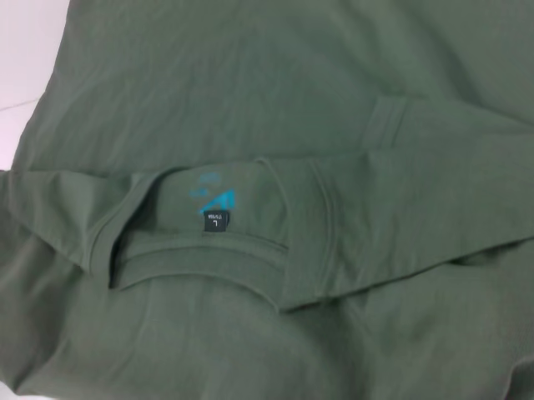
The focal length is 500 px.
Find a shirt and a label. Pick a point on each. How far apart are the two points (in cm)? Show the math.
Shirt: at (293, 82), depth ~ 34.6 cm
Label: at (217, 221), depth ~ 32.4 cm
Difference across the image ~ 10.6 cm
Depth difference = 34.6 - 32.4 = 2.2 cm
Distance = sqrt(difference across the image**2 + depth difference**2) = sqrt(10.6**2 + 2.2**2) = 10.8 cm
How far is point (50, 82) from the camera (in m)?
0.55
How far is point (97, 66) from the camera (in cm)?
50.7
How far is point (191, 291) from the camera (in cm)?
31.0
